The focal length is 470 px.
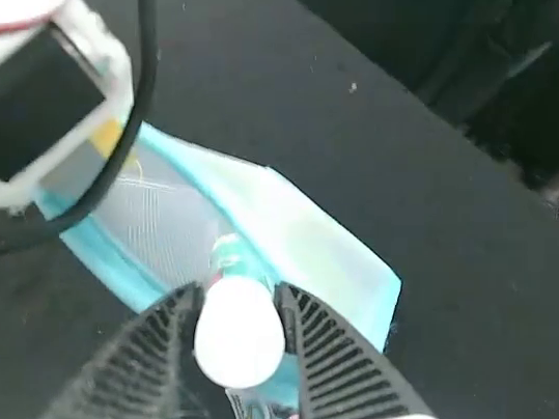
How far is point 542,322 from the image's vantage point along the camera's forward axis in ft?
1.117

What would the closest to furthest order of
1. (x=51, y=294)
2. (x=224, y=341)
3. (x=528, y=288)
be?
(x=224, y=341) → (x=51, y=294) → (x=528, y=288)

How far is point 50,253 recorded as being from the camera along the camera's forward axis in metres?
0.264

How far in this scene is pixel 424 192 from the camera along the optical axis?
37.2 cm

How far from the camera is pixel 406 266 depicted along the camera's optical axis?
0.332m

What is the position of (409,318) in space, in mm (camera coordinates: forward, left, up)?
(311, -86, -72)

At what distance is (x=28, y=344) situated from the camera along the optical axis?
0.778 feet

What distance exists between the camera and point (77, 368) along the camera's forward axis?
0.238m

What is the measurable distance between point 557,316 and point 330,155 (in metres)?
0.203

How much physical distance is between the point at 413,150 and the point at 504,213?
0.088 m

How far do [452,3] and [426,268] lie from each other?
435 mm

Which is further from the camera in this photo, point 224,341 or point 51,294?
point 51,294

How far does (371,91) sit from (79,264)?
28.1 cm

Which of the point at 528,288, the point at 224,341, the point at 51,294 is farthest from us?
the point at 528,288

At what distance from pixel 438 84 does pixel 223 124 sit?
46.7 centimetres

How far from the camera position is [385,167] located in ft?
1.228

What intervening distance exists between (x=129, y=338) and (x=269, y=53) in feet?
1.135

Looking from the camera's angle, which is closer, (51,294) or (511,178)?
(51,294)

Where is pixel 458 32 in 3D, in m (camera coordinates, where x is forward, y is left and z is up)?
(0.641, -0.239, 0.236)

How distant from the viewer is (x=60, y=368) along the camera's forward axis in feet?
0.775

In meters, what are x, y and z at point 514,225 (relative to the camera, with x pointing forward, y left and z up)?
(0.382, -0.188, -0.013)

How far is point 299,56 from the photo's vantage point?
413 millimetres
